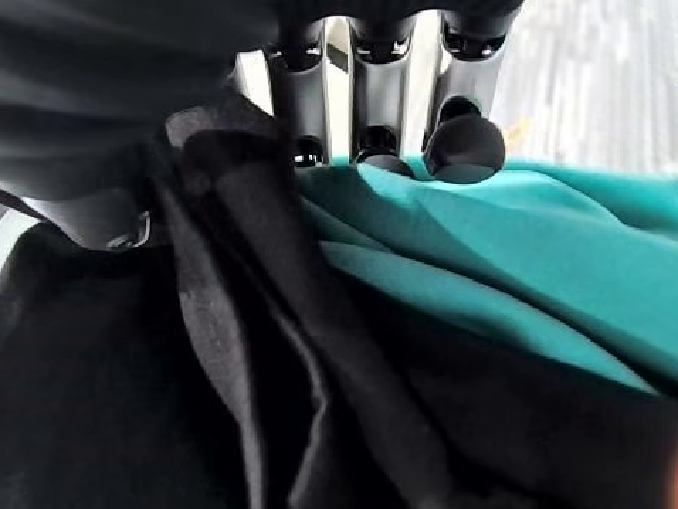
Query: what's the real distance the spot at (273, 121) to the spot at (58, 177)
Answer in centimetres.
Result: About 4.3 centimetres.
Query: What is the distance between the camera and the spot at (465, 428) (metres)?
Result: Approximately 0.078 metres.
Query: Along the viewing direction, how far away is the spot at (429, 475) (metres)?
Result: Close to 0.074 metres.
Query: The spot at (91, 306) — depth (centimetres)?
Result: About 10.2 centimetres from the camera.
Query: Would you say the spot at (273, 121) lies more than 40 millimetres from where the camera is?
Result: yep
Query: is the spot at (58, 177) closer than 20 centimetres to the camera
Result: yep
